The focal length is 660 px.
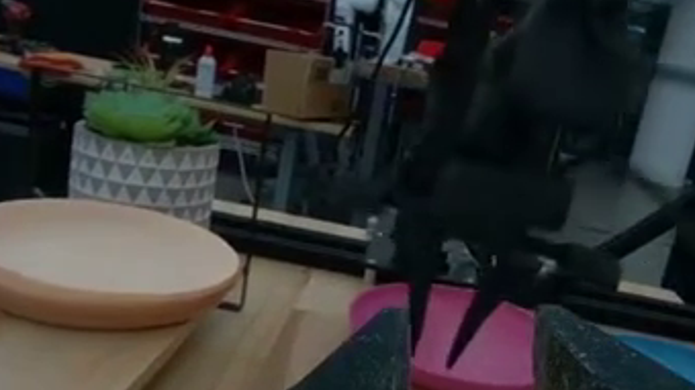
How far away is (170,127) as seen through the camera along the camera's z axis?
628mm

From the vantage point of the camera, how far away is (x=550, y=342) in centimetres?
9.0

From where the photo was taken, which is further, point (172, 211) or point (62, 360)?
point (172, 211)

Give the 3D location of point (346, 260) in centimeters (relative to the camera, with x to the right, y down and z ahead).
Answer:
(0.1, 7.4, 74.7)

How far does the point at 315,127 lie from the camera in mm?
2774

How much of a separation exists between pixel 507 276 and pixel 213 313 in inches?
11.96

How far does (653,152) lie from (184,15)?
317.2 cm

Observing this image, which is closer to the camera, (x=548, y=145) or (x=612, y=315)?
(x=548, y=145)

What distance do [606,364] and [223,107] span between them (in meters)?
2.908

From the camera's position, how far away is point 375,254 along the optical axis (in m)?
0.745

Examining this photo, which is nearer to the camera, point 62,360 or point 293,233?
point 62,360

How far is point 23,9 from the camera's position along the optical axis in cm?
336.9

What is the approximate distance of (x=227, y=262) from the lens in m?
0.518

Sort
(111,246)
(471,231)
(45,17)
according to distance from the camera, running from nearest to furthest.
(471,231) < (111,246) < (45,17)

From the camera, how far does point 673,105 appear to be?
4.385 m

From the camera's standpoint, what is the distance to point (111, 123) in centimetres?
61.6

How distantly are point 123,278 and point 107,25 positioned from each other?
156.67 inches

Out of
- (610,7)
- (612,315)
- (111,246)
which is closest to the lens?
(610,7)

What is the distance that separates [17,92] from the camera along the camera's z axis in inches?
121.47

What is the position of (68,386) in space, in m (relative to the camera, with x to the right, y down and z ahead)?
(-0.149, 0.104, 0.369)

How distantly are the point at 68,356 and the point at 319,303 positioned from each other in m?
0.282

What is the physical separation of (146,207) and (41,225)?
10.8 cm

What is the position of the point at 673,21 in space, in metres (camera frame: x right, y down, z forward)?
(2.268, -1.211, 4.417)
